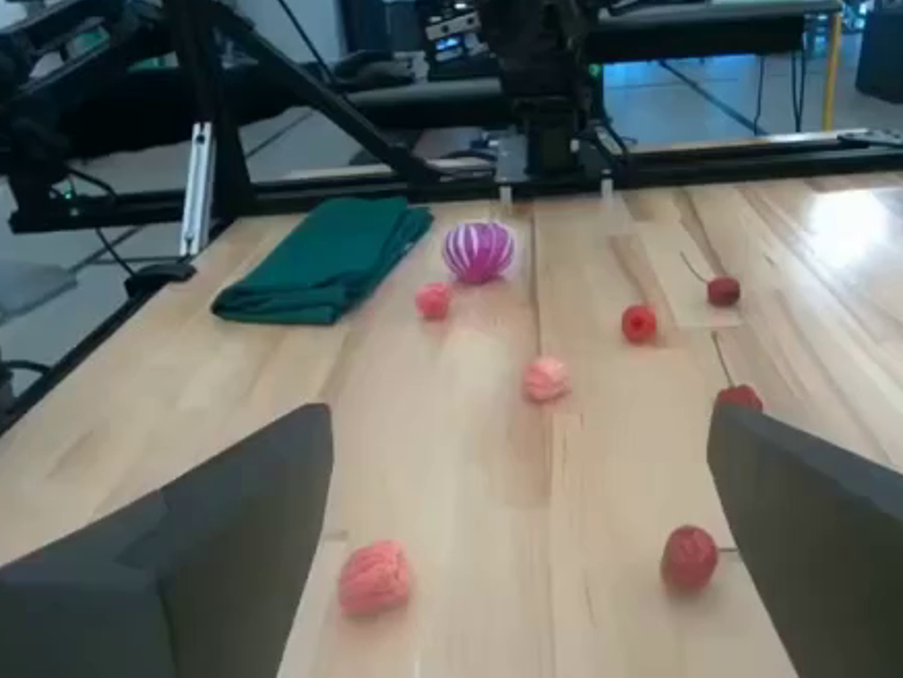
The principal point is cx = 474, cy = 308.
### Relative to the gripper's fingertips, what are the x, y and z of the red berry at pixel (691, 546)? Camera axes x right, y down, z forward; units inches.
3.0, 2.9, 5.9

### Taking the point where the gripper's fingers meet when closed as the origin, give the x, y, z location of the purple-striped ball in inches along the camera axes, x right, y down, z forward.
-0.1, -2.8, 16.1

